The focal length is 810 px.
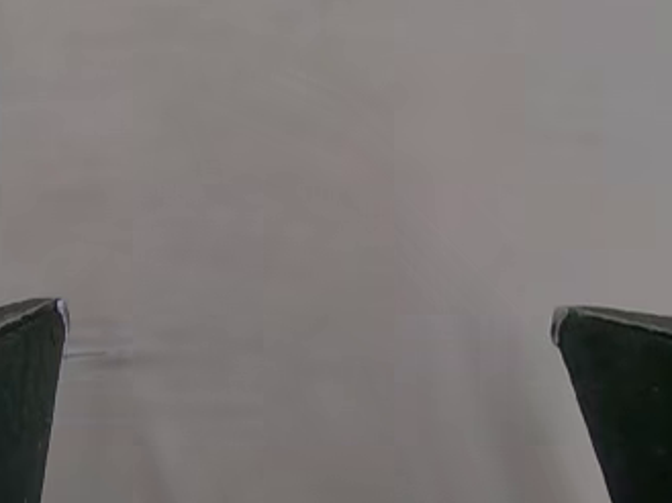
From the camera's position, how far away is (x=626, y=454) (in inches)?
3.51

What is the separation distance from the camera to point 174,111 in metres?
0.147

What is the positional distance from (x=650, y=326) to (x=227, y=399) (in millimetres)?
72

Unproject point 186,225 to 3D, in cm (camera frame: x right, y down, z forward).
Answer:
(-2.6, -0.4, 14.2)

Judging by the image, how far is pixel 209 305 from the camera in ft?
0.453

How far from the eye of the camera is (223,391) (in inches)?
5.26

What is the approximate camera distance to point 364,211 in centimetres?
15.3

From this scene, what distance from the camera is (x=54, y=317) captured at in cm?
9.5

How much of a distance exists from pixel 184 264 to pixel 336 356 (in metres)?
0.031

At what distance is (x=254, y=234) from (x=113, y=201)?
0.026 m

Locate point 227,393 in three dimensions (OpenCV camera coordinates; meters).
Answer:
(-0.018, 0.024, 0.134)

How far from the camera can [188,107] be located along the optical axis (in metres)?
0.148

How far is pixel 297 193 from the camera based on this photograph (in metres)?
0.150

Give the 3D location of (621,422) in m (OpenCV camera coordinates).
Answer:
(0.031, 0.018, 0.090)

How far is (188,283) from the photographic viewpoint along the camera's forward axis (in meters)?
0.138

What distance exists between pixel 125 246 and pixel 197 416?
32mm

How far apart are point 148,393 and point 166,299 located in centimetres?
1.7
